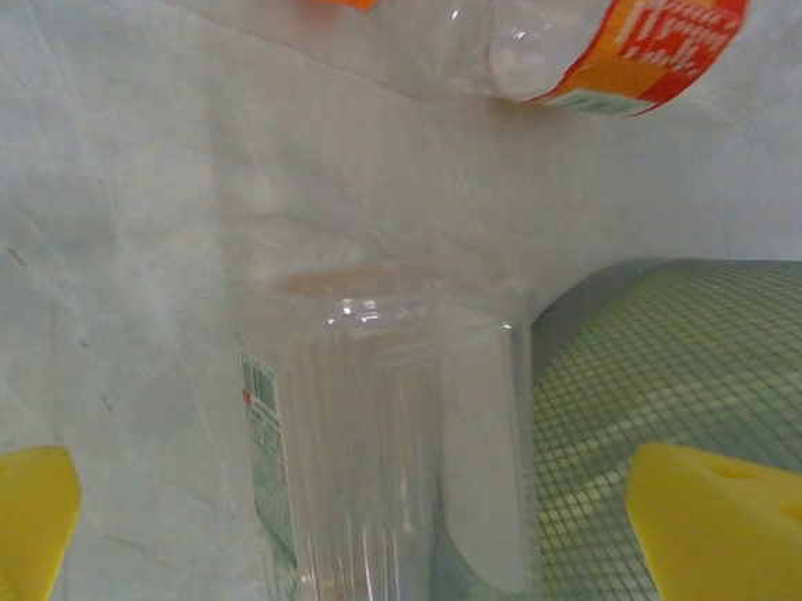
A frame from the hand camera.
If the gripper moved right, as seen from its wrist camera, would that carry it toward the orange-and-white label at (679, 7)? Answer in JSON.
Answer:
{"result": "yes"}
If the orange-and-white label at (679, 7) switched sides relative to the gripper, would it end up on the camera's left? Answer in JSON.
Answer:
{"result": "yes"}
